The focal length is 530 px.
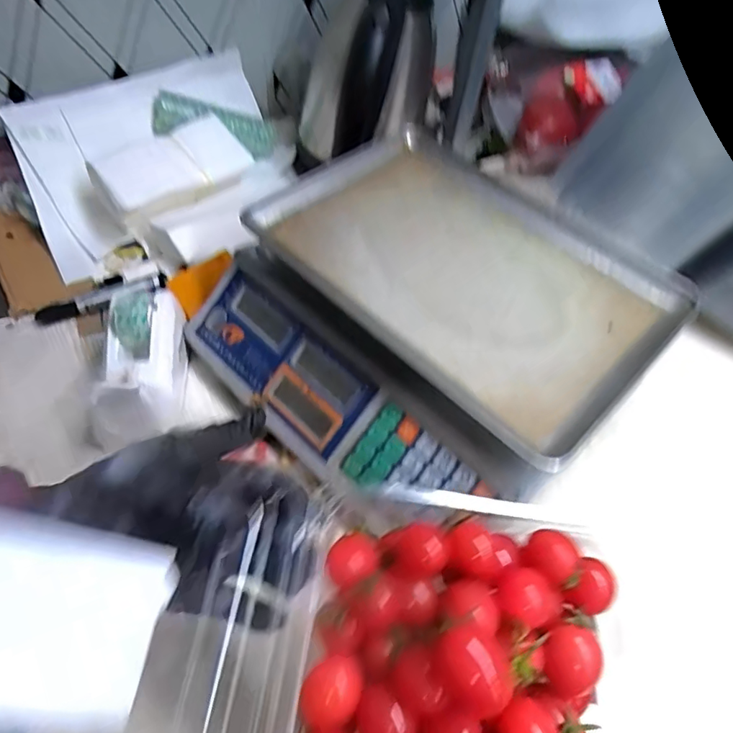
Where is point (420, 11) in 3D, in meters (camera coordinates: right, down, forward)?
(0.058, -0.376, 0.564)

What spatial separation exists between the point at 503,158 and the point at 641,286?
35.7cm

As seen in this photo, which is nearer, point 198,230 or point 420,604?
point 420,604

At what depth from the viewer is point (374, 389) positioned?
420 millimetres

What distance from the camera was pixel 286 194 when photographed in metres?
0.486

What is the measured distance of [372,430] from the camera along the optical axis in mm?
415

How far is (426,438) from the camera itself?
39.7cm

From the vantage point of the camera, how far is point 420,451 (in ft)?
1.303

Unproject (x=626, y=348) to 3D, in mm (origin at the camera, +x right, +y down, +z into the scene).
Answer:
(205, -14, 419)

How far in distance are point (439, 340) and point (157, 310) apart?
25.4 cm

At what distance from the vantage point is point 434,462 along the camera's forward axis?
392 millimetres

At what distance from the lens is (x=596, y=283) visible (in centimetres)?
45.9

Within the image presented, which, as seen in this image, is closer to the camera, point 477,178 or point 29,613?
point 29,613

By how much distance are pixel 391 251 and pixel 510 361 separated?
138 millimetres

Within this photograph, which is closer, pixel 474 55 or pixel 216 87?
pixel 474 55

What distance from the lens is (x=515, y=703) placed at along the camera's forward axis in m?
0.242

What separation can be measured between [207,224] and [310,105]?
0.219 meters

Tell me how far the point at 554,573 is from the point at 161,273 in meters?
0.486

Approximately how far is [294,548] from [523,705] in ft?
0.416

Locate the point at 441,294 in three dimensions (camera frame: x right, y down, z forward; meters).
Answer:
(0.061, -0.060, 0.438)

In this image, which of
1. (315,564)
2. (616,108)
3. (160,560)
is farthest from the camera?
(616,108)

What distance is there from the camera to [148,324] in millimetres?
464

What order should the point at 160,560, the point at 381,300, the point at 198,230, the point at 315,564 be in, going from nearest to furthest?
the point at 160,560
the point at 315,564
the point at 381,300
the point at 198,230
